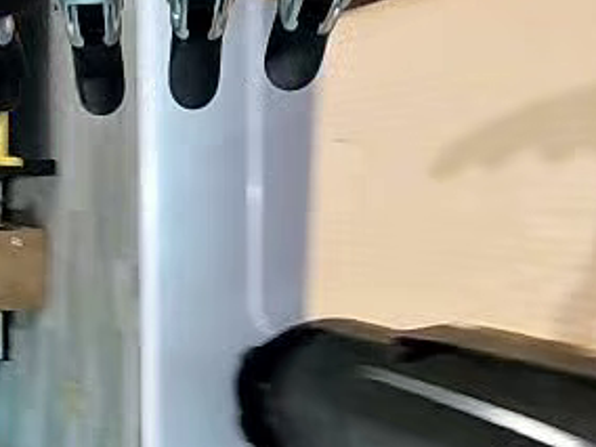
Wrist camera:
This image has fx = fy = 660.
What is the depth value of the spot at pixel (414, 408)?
Approx. 32.4 centimeters

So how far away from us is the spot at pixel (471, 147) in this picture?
Approx. 33.0 centimeters

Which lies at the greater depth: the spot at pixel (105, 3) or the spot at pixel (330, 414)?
The spot at pixel (330, 414)

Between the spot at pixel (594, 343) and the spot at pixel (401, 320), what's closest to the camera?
The spot at pixel (594, 343)

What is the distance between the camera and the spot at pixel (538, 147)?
Approx. 31.1 centimeters

